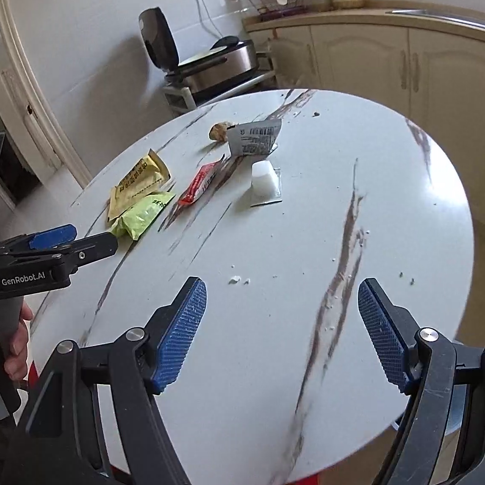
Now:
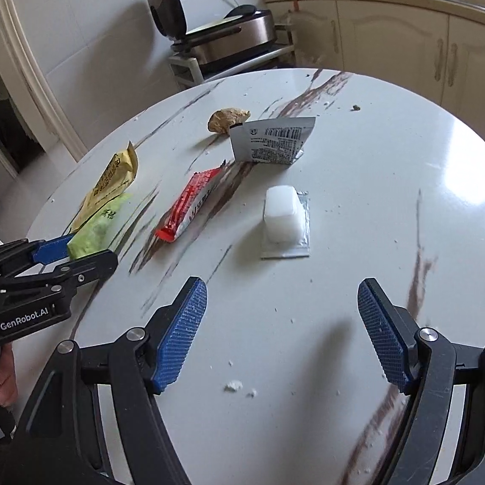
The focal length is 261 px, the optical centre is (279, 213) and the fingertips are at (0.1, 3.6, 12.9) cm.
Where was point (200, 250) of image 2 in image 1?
[210, 209]
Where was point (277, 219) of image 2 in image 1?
[259, 179]
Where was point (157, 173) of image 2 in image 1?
[173, 171]
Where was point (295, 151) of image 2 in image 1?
[270, 144]
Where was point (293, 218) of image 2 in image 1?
[269, 178]
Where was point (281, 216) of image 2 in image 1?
[261, 176]
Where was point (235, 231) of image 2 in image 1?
[233, 195]
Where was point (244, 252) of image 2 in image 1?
[240, 205]
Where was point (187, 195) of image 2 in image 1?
[199, 177]
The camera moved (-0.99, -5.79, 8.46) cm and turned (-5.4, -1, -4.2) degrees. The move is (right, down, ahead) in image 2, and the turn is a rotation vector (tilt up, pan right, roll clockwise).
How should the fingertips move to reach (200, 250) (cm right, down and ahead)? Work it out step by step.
In image 1: (210, 209)
Lens distortion: small
With the camera's turn undone = (210, 209) rotated by (5.4, 1, 4.2) degrees = (216, 179)
Disparity in y = 179 - 250 = -71 px
Pixels from centre = 179 - 213 = -34 px
Depth = (focal length × move down - pixels from centre × move ahead) / disparity = (261 × (-5.79) - (-34) × 8.46) / (-71) = (-1511.19 - (-287.64)) / (-71) = -1223.55 / (-71) = 17.2 cm
Right of the camera ≈ -5.5 cm
Down from the camera ≈ 2.5 cm
Offset = (right, down, depth) - fingertips = (-5.5, 2.5, 17.2) - (0.1, 3.6, 12.9) = (-5.6, -1.1, 4.3) cm
Is that point where the fingertips would close? no
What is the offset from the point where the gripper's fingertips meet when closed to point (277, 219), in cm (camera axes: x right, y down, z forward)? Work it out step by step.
In image 1: (259, 179)
Lens distortion: small
With the camera's turn undone = (259, 179) rotated by (5.4, 1, 4.2) degrees = (267, 152)
Disparity in y = 152 - 219 = -67 px
Pixels from centre = 152 - 213 = -61 px
Depth = (focal length × move down - pixels from centre × move ahead) / disparity = (261 × (-5.79) - (-61) × 8.46) / (-67) = (-1511.19 - (-516.06)) / (-67) = -995.13 / (-67) = 14.9 cm
Right of the camera = (x - centre x) × depth / focal length = (277 - 279) × 14.9 / 261 = -0.1 cm
Down from the camera = (y - centre y) × depth / focal length = (219 - 213) × 14.9 / 261 = 0.3 cm
Offset = (right, down, depth) - fingertips = (-0.1, 0.3, 14.9) - (0.1, 3.6, 12.9) = (-0.2, -3.3, 2.0) cm
Is that point where the fingertips would close? no
